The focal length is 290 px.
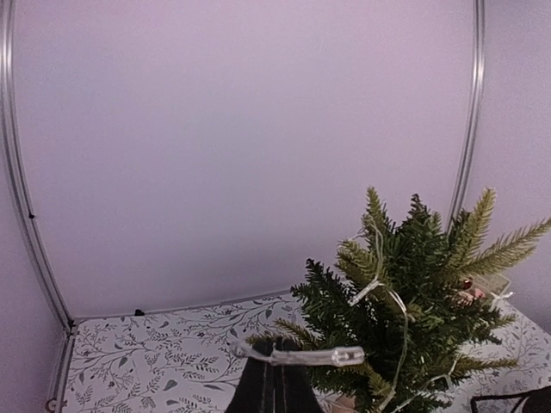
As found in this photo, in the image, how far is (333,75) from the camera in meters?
0.588

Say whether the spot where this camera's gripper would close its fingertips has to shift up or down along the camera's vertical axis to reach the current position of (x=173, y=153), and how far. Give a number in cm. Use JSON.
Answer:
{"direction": "up", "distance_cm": 14.7}

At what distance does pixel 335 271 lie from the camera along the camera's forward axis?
79.5 cm

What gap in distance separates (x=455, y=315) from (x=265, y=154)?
1.557 ft

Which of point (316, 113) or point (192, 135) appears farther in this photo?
point (316, 113)

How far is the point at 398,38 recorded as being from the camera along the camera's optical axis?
59.9cm

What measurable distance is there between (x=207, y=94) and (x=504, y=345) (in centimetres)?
87.2

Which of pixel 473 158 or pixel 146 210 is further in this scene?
pixel 473 158

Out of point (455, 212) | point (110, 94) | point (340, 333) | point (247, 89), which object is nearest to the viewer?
point (340, 333)

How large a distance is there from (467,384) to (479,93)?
81.1 centimetres

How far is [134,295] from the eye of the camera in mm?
626

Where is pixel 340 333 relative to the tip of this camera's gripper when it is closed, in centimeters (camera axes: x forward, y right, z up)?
(18.2, 6.9, -8.2)

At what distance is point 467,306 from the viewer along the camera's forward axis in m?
0.224

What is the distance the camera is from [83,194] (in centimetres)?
50.8

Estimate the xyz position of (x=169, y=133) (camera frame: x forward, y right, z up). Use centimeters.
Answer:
(52.8, -19.8, 13.2)

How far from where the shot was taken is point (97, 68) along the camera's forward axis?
43.6 cm

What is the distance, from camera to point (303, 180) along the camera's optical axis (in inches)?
25.88

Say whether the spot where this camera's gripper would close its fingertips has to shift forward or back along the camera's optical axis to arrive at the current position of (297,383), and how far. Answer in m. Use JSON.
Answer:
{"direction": "back", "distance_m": 0.029}

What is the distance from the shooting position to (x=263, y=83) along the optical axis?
21.69 inches

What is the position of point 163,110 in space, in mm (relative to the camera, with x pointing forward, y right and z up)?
(508, -206, 173)

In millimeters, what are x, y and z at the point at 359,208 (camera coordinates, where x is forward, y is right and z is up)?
(741, 225, -15)

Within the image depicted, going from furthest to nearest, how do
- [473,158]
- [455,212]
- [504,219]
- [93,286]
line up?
[455,212] > [473,158] > [504,219] > [93,286]

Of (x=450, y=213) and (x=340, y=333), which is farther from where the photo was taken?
(x=450, y=213)

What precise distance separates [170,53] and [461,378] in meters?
0.663

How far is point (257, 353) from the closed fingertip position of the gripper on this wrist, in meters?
0.016

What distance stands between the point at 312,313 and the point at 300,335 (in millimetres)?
35

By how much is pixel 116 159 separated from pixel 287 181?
1.194ft
